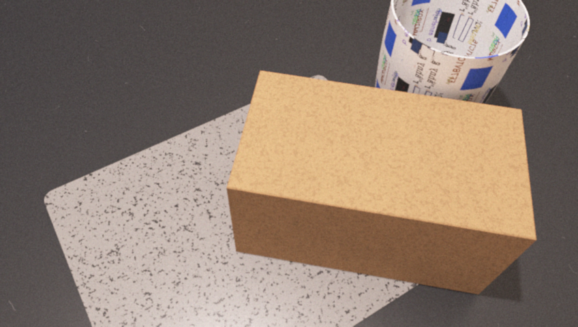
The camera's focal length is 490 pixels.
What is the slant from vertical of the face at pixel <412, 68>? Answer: 1 deg
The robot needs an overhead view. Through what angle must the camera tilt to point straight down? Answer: 34 deg
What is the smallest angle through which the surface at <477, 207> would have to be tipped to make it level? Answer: 0 deg
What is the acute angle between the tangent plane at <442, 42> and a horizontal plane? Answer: 86 deg
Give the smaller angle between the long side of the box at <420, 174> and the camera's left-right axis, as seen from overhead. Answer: 10 deg
